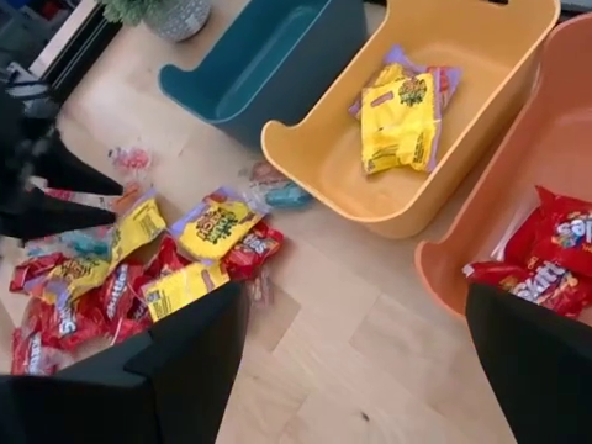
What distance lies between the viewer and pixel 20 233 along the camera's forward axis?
1.127ft

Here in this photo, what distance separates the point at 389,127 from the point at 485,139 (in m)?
0.085

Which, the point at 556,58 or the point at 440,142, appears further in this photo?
the point at 440,142

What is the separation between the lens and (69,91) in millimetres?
659

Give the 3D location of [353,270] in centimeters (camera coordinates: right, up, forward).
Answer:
(4.8, -4.0, 32.9)

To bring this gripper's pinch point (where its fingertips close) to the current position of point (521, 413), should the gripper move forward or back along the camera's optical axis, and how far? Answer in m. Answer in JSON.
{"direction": "back", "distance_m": 0.028}

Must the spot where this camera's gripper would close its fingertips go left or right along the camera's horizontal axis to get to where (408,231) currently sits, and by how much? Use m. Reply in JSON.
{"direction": "right", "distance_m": 0.064}

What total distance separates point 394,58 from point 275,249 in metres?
0.202

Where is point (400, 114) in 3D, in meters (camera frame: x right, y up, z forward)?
(0.088, 0.091, 0.333)

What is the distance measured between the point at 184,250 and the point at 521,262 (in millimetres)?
285

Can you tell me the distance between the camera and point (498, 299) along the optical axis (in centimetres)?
8.9

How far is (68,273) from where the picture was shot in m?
0.440

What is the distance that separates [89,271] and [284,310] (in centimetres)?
23.1

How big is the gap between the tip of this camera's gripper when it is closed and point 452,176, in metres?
0.191

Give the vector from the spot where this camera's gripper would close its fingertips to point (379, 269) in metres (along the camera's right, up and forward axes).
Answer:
(0.050, -0.019, 0.211)

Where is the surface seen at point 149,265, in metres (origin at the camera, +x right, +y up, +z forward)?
(-0.149, -0.045, 0.421)

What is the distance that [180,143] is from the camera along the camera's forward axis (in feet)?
1.604

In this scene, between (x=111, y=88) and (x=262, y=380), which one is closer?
(x=262, y=380)

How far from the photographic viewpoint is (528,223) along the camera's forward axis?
10.37 inches

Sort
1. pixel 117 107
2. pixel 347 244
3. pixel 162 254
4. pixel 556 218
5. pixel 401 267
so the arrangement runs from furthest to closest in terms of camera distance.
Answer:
pixel 117 107
pixel 162 254
pixel 347 244
pixel 401 267
pixel 556 218

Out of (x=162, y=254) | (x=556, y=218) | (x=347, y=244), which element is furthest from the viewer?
(x=162, y=254)

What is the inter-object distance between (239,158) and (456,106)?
0.219 metres

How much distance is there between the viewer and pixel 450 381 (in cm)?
26.6

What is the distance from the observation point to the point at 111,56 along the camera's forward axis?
647mm

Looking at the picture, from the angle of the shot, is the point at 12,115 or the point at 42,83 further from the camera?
the point at 42,83

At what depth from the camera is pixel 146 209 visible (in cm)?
44.9

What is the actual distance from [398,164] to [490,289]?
0.825 ft
